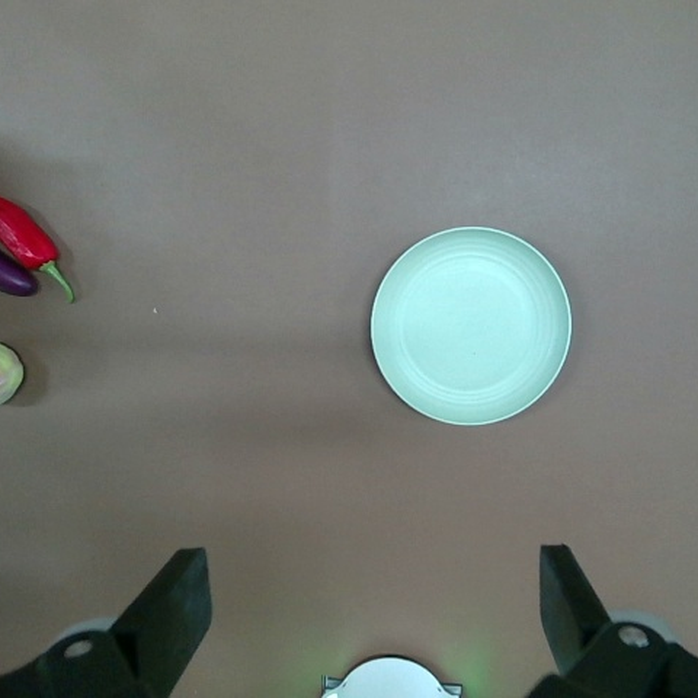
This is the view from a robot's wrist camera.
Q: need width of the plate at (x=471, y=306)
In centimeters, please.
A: 22.5 centimeters.
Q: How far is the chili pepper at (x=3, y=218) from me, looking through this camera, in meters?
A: 0.611 meters.
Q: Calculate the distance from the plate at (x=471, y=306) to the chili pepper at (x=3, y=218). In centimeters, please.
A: 52.6 centimeters.
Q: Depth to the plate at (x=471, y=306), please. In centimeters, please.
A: 64.7 centimeters.
